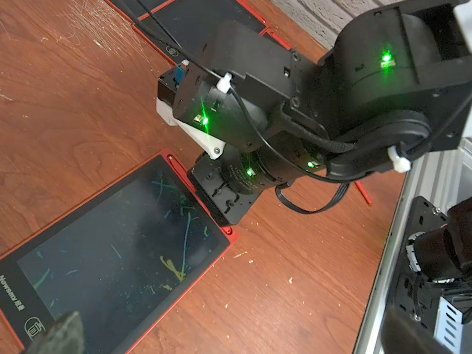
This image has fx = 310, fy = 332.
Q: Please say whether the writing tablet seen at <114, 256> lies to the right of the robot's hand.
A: nope
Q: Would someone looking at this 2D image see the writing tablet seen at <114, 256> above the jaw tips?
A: Yep.
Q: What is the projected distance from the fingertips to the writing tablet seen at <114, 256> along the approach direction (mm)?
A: Estimated 176 millimetres.
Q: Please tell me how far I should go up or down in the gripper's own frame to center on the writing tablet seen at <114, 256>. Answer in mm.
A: Go 155 millimetres down.
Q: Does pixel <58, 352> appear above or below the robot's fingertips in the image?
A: In the image, pixel <58, 352> is below the robot's fingertips.
